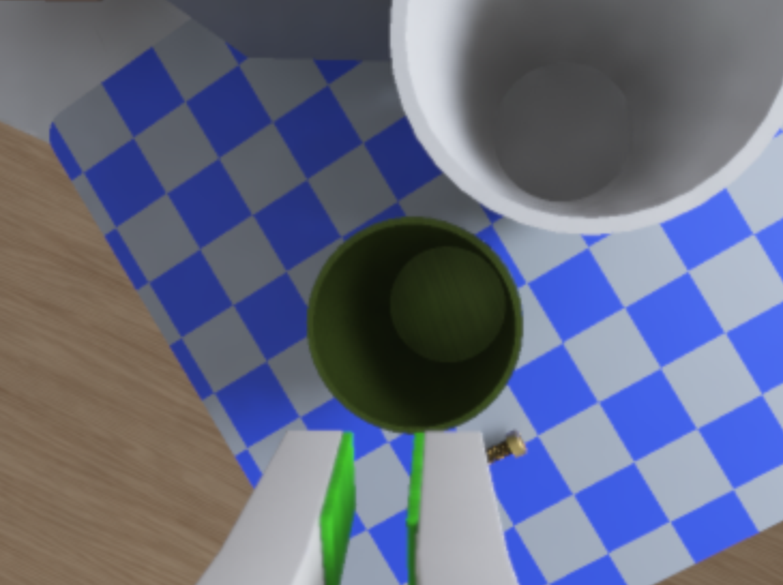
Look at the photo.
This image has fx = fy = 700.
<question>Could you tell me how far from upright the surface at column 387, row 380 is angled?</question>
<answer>Approx. 3°.</answer>
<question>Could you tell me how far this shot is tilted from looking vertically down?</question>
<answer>Approx. 11°.</answer>
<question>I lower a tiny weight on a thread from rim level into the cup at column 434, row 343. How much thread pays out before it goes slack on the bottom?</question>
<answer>Approx. 7.6 centimeters.</answer>
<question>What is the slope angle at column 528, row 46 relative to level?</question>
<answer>Approx. 84°.</answer>
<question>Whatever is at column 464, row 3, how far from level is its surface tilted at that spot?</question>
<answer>Approx. 84°.</answer>
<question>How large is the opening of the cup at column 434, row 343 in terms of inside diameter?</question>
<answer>Approx. 5.1 centimeters.</answer>
